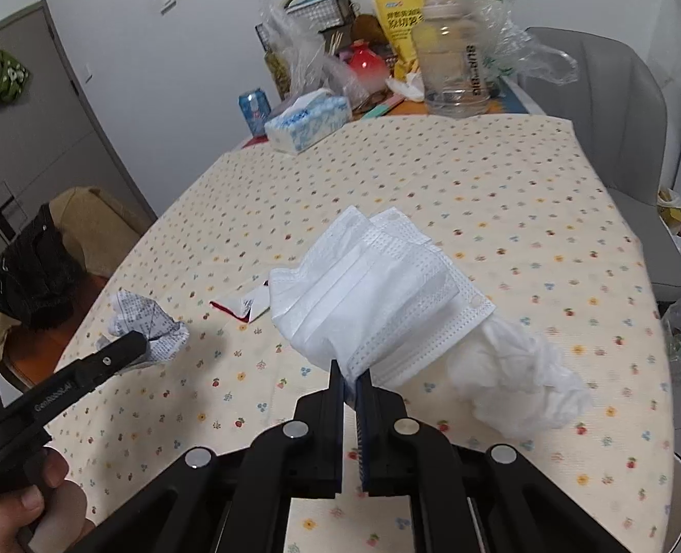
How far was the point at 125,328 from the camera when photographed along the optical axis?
7.48 inches

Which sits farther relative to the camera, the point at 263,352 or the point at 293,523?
the point at 263,352

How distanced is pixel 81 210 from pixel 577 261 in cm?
84.1

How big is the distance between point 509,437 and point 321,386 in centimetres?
13.0

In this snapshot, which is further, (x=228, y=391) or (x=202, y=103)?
(x=202, y=103)

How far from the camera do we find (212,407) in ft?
0.721

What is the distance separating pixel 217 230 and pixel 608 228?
469 millimetres

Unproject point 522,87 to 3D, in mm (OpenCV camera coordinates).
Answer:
(459, -489, 601)

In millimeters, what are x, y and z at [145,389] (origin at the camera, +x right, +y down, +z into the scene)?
(-190, 107, 250)

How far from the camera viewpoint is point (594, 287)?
19.1 cm

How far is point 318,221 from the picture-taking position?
0.347m

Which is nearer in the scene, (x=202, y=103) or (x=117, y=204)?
(x=117, y=204)

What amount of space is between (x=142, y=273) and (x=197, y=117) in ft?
3.422

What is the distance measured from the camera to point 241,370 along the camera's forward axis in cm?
23.8

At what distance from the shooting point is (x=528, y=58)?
38.4 centimetres

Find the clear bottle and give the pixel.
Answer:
[454,67]

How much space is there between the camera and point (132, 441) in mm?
210

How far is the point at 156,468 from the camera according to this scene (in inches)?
7.39
